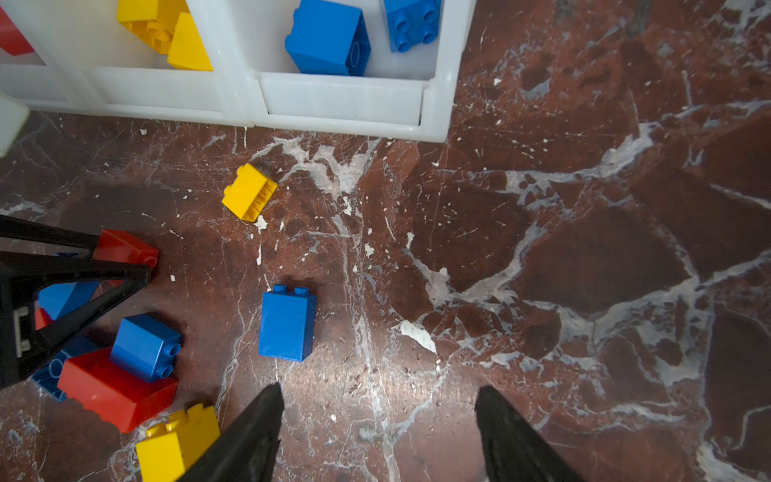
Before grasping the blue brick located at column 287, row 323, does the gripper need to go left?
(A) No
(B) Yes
B
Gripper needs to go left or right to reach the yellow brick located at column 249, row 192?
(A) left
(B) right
A
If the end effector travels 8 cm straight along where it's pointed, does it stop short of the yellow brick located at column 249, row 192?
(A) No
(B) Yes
B
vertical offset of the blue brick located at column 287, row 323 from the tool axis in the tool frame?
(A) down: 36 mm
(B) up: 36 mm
A
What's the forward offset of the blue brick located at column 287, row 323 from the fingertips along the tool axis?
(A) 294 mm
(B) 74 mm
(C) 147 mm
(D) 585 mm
B
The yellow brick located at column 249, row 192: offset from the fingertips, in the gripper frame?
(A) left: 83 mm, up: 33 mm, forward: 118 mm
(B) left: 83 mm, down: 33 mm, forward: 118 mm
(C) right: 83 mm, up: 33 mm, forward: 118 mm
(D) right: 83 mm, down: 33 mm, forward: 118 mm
A
